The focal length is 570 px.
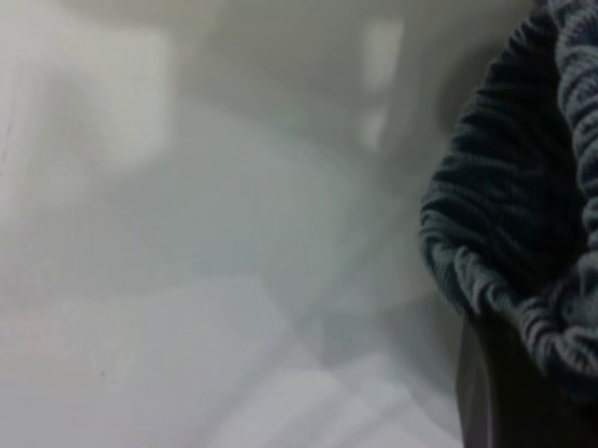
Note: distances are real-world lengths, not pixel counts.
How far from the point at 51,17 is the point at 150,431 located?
0.12 meters

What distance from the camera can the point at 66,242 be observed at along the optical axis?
153mm

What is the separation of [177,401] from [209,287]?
0.04m

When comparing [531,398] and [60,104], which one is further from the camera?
[60,104]

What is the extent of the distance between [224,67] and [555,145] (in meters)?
0.08

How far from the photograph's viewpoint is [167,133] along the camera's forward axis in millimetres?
148

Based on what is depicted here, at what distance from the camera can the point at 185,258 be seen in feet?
0.53

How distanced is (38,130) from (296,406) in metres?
0.11

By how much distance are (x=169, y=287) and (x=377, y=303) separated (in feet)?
0.20

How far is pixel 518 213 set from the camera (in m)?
0.13

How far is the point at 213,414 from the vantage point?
0.18 meters

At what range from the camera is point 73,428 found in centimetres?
17.0

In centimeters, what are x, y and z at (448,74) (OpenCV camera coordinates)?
(3.8, -4.2, 15.4)

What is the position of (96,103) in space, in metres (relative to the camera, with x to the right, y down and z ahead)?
(-0.052, -0.032, 0.143)

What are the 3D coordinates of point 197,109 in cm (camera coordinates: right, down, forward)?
(-2.8, -3.1, 14.7)

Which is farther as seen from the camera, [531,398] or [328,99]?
[328,99]

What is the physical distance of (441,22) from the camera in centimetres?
15.0

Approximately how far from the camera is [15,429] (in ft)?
0.55

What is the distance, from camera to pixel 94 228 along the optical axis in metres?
0.15
